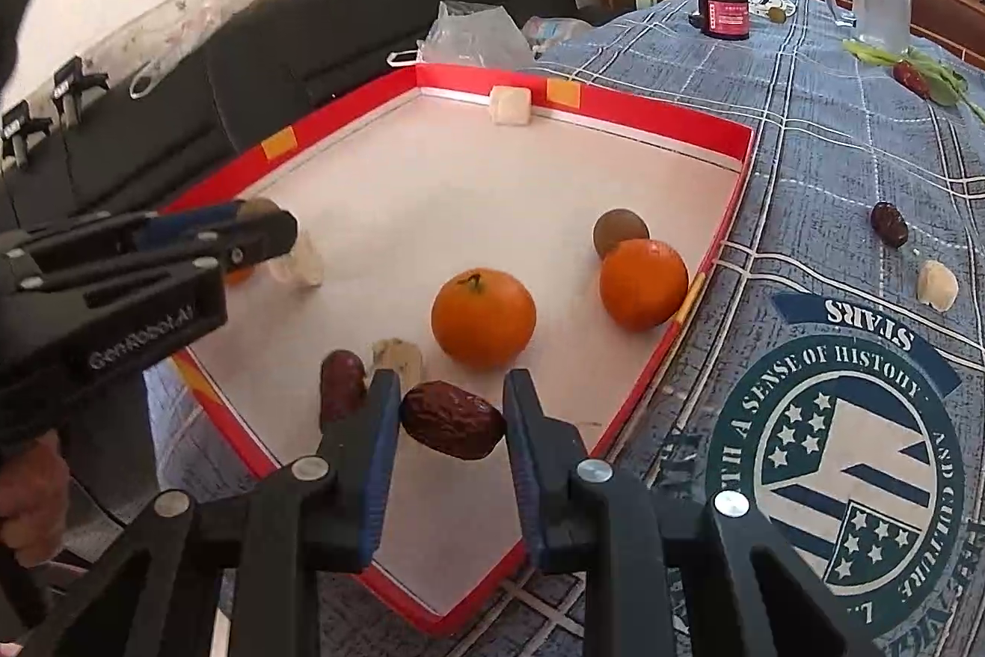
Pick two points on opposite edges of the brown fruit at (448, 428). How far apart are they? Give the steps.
True size: about 1.7 cm
Edges: (438, 451), (465, 391)
Size in pixels = sqrt((465 - 438)^2 + (451 - 391)^2) = 66 px
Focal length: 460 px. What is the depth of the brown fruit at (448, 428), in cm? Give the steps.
Depth = focal length * true size / size in pixels = 460 * 1.7 / 66 = 11.8 cm
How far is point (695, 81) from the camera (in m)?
0.301
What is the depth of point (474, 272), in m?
0.151
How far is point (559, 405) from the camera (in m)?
0.142
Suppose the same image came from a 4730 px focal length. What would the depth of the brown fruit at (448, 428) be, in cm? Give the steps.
Depth = focal length * true size / size in pixels = 4730 * 1.7 / 66 = 121.8 cm
